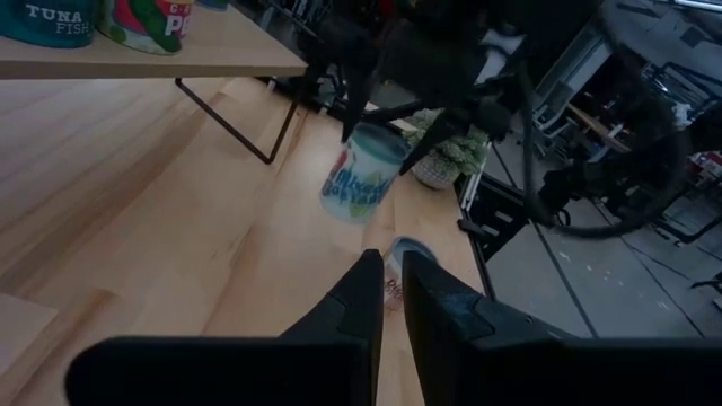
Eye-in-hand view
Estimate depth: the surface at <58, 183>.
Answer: 323 millimetres.
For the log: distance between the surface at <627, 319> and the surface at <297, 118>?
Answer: 2948 millimetres.
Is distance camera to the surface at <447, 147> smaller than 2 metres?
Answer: Yes.
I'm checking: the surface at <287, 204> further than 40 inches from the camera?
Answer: No.
